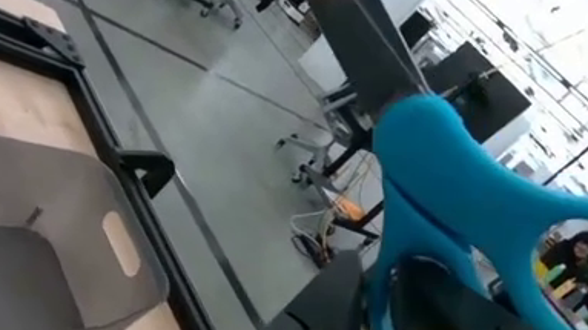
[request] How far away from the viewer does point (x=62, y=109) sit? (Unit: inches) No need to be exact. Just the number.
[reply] 23
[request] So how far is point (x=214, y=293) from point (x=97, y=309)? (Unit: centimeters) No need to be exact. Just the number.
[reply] 176
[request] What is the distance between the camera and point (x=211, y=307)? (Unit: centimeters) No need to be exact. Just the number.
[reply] 200
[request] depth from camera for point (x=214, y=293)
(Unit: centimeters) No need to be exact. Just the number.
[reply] 208
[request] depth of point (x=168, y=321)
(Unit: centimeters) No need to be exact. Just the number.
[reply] 45
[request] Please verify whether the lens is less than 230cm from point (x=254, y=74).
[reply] No
